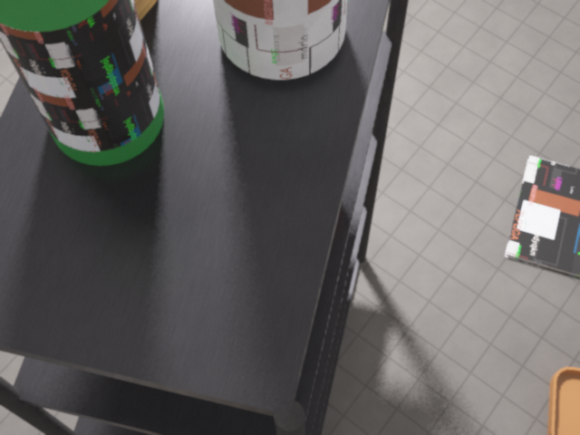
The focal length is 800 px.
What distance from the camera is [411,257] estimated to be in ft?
3.562

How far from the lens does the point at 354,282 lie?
1062 millimetres

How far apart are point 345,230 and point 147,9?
21.1 cm

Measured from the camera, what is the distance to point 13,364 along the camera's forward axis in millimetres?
1032

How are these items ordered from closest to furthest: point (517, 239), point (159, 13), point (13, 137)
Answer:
point (13, 137), point (159, 13), point (517, 239)

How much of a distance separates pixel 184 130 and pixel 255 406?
157 mm

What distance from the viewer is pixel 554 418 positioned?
38.24 inches

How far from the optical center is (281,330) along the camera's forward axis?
0.390m

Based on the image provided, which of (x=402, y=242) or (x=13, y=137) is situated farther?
(x=402, y=242)

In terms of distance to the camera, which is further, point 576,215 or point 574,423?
point 576,215

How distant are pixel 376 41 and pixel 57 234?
0.686 feet

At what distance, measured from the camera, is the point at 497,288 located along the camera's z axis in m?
1.064

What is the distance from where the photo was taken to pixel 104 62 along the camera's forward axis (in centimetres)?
36.2

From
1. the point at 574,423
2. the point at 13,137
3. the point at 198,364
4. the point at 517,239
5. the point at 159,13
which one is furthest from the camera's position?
the point at 517,239

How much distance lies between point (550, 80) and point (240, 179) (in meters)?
0.904

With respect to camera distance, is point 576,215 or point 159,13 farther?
point 576,215

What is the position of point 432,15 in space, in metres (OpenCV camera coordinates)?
(0.225, -0.317, 1.264)

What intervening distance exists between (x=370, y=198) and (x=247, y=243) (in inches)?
20.22

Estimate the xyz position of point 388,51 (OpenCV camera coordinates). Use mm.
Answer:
(80, -135, 652)

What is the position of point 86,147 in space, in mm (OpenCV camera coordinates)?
(-105, -36, 416)

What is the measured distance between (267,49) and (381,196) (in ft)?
2.361

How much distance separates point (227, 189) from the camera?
425 millimetres

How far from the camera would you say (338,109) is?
44.5 centimetres
